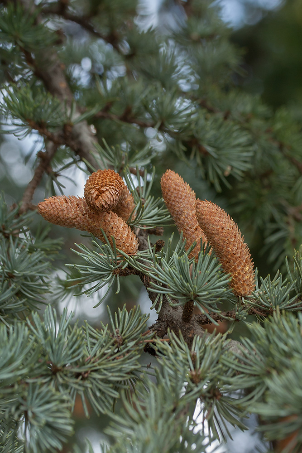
The maximum extent of the upright cone at pixel (227,246) is roughly 45 mm.
To fit around the upright cone at pixel (227,246), the fingers should spread 14 mm.
Judging from the image, the brown pollen cone at pixel (88,220) is about 48 mm long.
